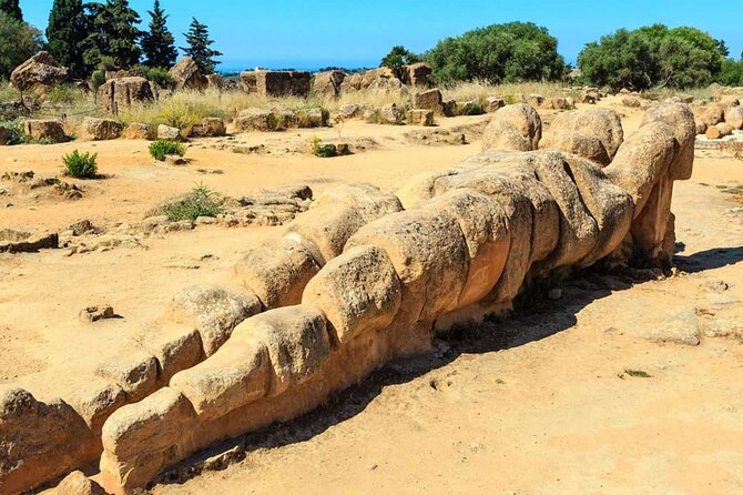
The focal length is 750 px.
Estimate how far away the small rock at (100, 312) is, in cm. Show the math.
Endpoints: (79, 316), (114, 310)
Actual size ≈ 33.5 cm
Size in pixels = √((114 - 79)² + (316 - 310)²) = 36 px
Distance from the camera = focal length × actual size / size in pixels = 750 × 33.5 / 36 = 697.9 cm
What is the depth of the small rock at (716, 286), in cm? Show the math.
Endpoints: (704, 285), (729, 285)
Actual size ≈ 26.3 cm
Size in pixels = 729 - 704 = 25 px
Distance from the camera = focal length × actual size / size in pixels = 750 × 26.3 / 25 = 789.0 cm
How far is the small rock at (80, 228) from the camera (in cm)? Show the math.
Endpoints: (69, 230), (93, 223)
Actual size ≈ 35.4 cm
Size in pixels = √((93 - 69)² + (230 - 223)²) = 25 px
Distance from the camera = focal length × actual size / size in pixels = 750 × 35.4 / 25 = 1062.0 cm
